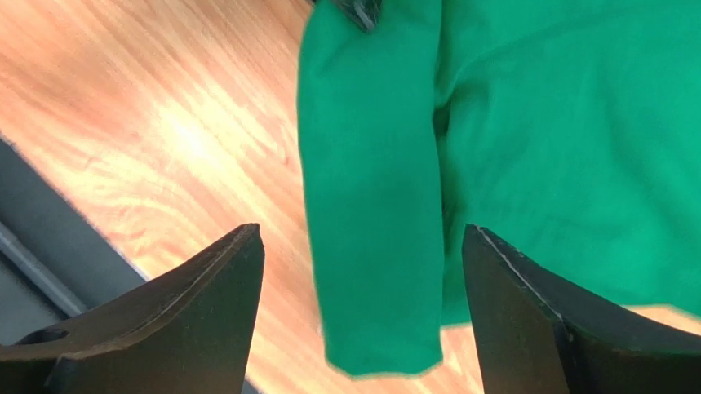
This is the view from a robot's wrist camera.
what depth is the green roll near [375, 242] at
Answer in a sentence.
The camera is 24 centimetres from the green roll near [375, 242].

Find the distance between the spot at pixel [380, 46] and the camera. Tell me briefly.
Approximately 23 centimetres.

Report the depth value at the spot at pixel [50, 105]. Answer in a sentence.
It's about 22 centimetres away.

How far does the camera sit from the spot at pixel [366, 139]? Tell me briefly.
Maybe 23 centimetres.

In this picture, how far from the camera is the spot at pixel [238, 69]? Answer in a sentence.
The spot at pixel [238, 69] sits about 23 centimetres away.

